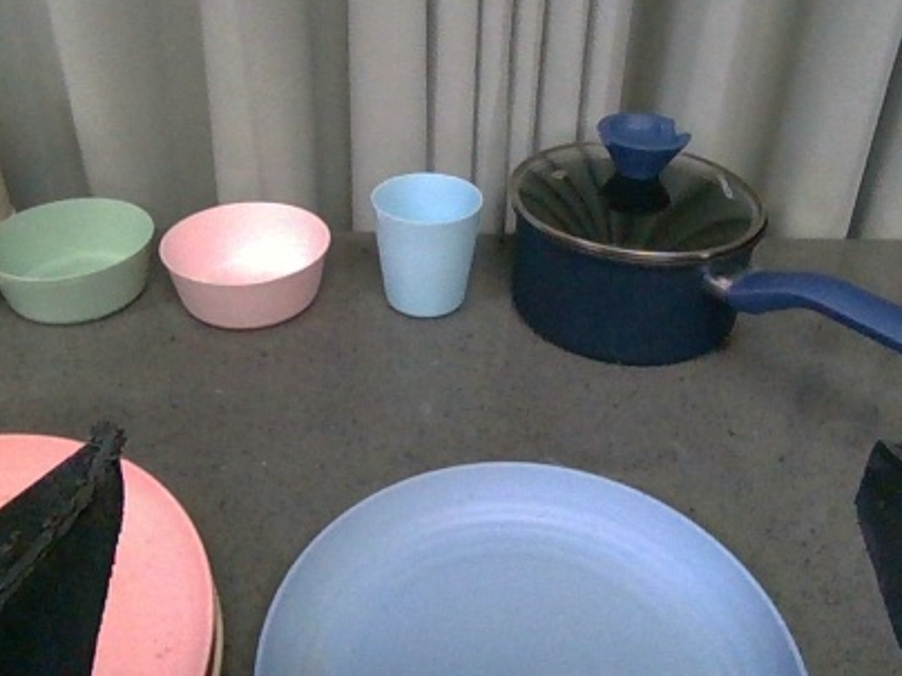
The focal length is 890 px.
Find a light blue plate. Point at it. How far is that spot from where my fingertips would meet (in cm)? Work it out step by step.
Where the fingertips would meet: at (481, 467), depth ≈ 10.0 cm
Light blue plate: at (496, 625), depth ≈ 39.7 cm
Forward = object depth − fingertip depth = 39.7 − 10.0 = 29.7 cm
Right of the fingertips ≈ 3.0 cm
Down from the fingertips ≈ 13.8 cm
Total distance = √(forward² + right² + down²) = √(29.7² + 3.0² + 13.8²) = 32.9 cm
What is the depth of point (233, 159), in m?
0.691
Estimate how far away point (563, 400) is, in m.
0.543
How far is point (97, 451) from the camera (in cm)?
9.5
